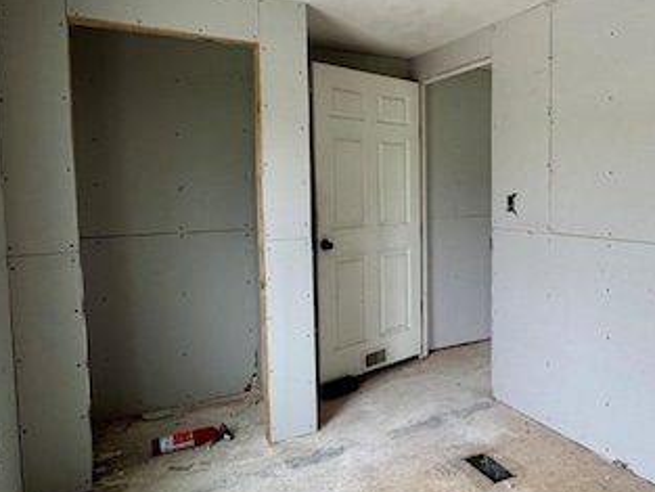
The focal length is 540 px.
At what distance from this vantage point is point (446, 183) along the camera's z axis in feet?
13.6

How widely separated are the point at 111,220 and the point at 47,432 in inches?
48.8

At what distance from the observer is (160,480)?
2718mm

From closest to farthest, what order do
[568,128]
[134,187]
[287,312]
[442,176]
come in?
[568,128] < [287,312] < [134,187] < [442,176]

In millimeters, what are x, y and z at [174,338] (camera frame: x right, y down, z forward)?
(-847, 543, 3633)

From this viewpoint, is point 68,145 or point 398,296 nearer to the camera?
point 68,145

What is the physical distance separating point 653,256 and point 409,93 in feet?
7.29

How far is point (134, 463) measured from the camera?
292cm

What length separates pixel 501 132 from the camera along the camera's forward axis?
9.64 ft

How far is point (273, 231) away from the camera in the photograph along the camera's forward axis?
113 inches

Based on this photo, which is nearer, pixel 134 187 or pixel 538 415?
pixel 538 415

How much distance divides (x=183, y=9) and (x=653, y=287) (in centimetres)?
245

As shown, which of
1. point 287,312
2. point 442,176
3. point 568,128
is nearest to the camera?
point 568,128

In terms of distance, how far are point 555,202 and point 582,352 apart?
0.77 metres

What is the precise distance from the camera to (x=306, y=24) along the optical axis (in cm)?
298

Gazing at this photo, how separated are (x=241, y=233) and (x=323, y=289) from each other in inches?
25.3

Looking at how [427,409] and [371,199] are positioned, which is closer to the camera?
[427,409]

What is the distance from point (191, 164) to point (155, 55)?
0.65 meters

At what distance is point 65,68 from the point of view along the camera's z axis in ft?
8.30

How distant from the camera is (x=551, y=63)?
2.53 m

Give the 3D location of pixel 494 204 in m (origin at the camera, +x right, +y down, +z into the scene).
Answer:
(1.00, -0.25, 3.04)

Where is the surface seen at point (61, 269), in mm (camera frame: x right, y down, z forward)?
(-1043, 83, 2612)

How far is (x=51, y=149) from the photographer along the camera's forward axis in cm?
254
